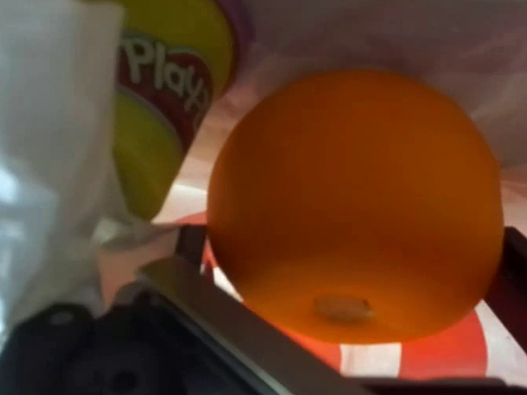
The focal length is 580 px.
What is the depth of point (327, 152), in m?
0.124
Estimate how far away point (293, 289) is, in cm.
12.9
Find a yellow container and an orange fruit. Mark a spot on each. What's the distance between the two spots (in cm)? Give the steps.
Yellow container: at (176, 63), depth ≈ 12.3 cm
Orange fruit: at (352, 190), depth ≈ 12.1 cm
Offset in the image plane ≈ 4.6 cm
Depth offset = 12.3 - 12.1 = 0.2 cm
Straight-line distance = sqrt(offset in the image plane^2 + depth offset^2) = sqrt(4.6^2 + 0.2^2) = 4.6 cm
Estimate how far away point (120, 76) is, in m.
0.116
